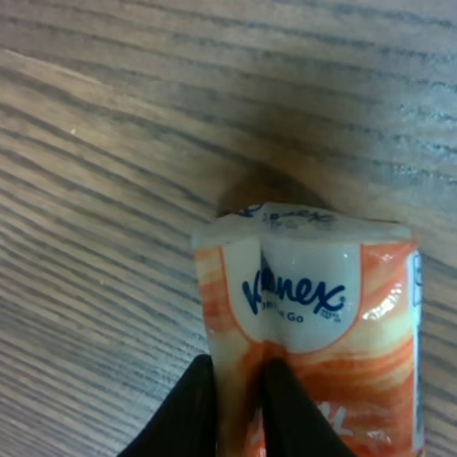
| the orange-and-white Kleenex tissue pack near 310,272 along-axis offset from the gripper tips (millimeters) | 7 |
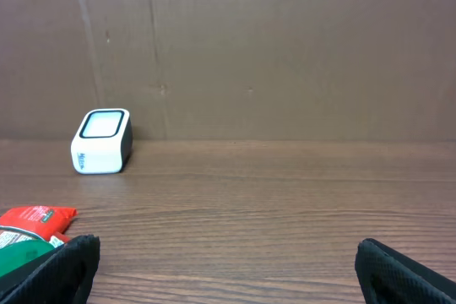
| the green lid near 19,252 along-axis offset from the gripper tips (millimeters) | 98 |
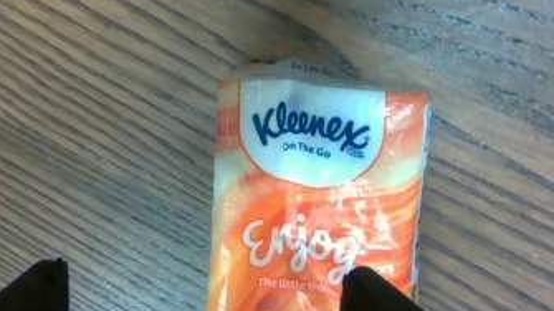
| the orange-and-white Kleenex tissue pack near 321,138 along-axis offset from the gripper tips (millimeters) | 38 |
